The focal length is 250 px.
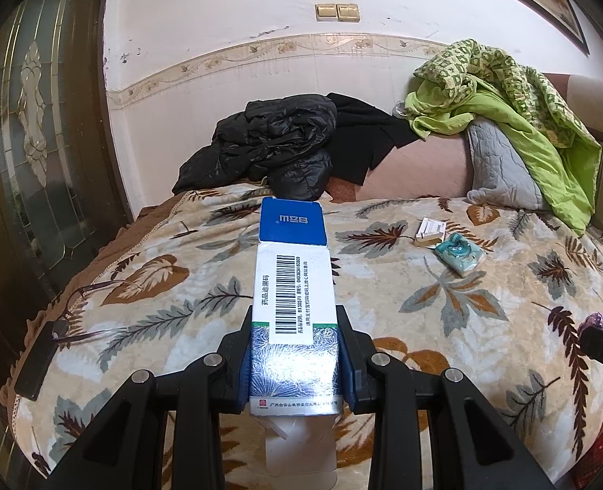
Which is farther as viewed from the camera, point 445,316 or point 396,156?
point 396,156

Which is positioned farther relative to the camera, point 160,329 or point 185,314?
point 185,314

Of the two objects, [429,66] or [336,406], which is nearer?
[336,406]

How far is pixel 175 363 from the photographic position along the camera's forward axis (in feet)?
0.687

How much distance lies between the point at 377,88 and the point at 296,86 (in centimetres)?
31.8

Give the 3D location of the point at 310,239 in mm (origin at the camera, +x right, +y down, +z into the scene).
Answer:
(4, -3, 120)

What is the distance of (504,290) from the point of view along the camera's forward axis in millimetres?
268

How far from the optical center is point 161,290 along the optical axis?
0.335 meters

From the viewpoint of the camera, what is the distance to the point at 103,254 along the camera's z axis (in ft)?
1.500

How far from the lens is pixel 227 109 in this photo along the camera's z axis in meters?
0.839

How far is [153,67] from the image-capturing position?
2.375ft

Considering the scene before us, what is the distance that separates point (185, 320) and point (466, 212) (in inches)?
25.15

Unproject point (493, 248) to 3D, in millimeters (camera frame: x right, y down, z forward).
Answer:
(368, 6, 368)

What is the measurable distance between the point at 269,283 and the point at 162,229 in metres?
0.538

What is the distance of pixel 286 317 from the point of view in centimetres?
9.5

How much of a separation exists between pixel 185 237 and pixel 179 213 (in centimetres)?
16.0

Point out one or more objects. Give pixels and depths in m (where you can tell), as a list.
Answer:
- black jacket [266,150]: 0.627 m
- black phone [38,363]
- glass door [34,142]
- leaf-patterned bed blanket [439,322]: 0.246 m

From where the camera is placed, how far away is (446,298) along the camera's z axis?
278mm
